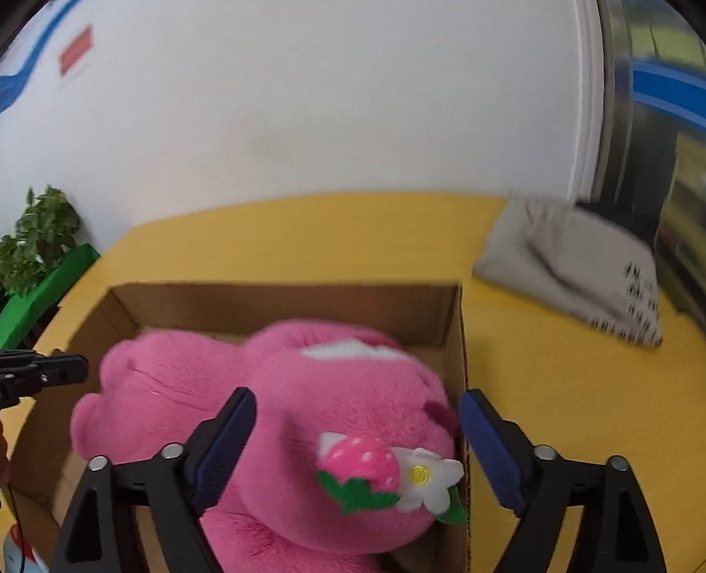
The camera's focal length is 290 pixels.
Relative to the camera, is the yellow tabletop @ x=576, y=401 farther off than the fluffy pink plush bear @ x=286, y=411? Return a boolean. True
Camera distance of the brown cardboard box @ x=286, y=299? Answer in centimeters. 25.8
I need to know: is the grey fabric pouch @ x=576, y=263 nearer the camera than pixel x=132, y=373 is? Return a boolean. False
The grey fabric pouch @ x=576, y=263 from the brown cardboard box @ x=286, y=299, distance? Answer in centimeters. 35.9
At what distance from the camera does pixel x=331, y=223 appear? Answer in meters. 0.518
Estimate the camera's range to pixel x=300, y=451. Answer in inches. 4.6
